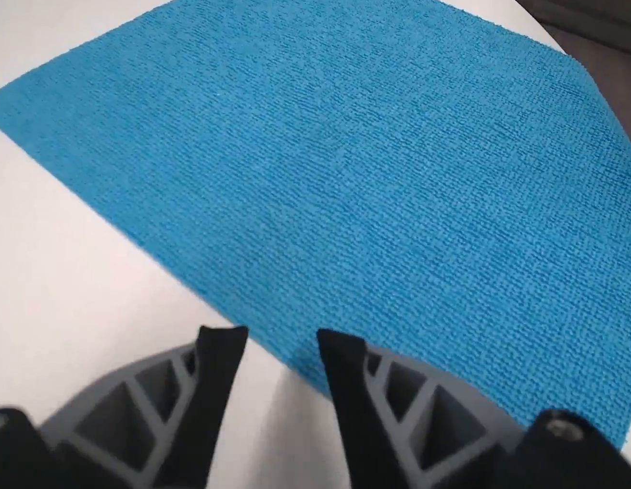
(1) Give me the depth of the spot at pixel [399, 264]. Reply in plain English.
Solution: It's 16.2 cm away.
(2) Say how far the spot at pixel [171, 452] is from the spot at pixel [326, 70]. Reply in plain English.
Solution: I'd say 19.4 cm.
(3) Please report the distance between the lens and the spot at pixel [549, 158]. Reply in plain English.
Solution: I'd estimate 20.1 cm.
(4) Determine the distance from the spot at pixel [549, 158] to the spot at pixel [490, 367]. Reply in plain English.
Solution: ~10.6 cm
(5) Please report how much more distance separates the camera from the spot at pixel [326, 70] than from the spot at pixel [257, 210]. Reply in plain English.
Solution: The gap is 5.4 cm.
